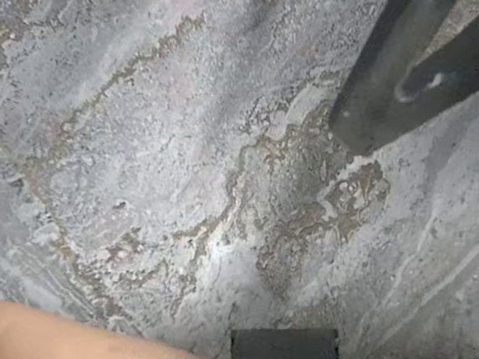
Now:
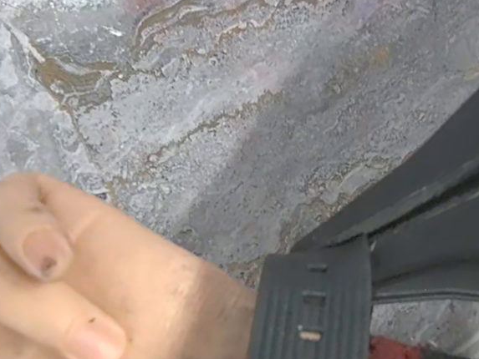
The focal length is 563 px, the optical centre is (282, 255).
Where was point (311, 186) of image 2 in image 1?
[253, 123]
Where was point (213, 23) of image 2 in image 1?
out of view
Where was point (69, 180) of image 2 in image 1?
out of view
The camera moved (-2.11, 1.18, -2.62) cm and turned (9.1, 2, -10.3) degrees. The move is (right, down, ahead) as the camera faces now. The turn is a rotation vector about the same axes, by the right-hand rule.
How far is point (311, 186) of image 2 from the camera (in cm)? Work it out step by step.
Match in image 1: (253, 123)
Lens distortion: small, but non-square pixels can throw off triangulation
Depth by eye: about 20.7 cm
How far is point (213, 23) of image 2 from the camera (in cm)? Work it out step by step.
Match in image 1: out of view, so can't triangulate
Depth by eye: about 22.3 cm
